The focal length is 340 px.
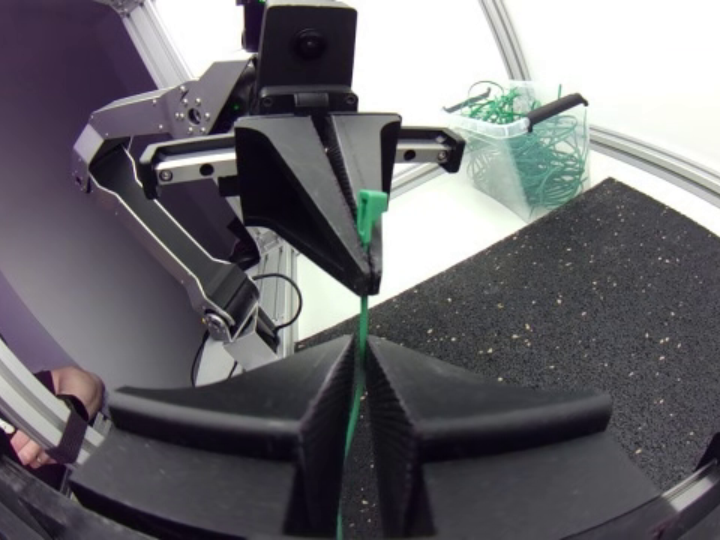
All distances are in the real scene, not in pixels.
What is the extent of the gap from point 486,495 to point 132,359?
1.85 metres

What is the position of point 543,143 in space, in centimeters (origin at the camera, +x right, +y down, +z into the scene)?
(25.8, -17.5, 40.5)

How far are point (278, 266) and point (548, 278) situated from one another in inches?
20.35

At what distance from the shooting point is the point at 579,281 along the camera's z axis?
34.7 centimetres

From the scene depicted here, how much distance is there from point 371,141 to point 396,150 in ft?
0.13

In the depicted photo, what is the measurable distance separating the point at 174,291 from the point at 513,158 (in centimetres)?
213.6

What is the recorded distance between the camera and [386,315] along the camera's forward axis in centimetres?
46.9

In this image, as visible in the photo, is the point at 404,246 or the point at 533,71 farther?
the point at 533,71

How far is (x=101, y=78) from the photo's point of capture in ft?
5.71

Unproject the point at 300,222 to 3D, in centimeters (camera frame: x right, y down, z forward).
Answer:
(-2.4, -1.9, 13.3)

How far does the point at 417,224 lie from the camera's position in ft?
2.11

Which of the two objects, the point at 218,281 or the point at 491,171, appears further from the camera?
the point at 491,171

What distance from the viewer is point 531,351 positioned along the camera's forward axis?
31.7 centimetres

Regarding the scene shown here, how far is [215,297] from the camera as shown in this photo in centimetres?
39.4

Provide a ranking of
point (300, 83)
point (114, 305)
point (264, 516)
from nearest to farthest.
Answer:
point (264, 516)
point (300, 83)
point (114, 305)

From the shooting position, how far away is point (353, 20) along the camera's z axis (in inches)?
5.08

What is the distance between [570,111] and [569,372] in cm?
35.7

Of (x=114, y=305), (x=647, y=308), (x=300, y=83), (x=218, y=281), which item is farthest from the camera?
(x=114, y=305)

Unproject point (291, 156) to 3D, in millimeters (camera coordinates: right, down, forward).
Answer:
(-24, -40, 114)

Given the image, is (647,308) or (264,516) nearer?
(264,516)

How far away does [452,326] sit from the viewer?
399mm

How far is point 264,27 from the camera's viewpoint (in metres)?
0.12

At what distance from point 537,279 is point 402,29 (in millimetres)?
610
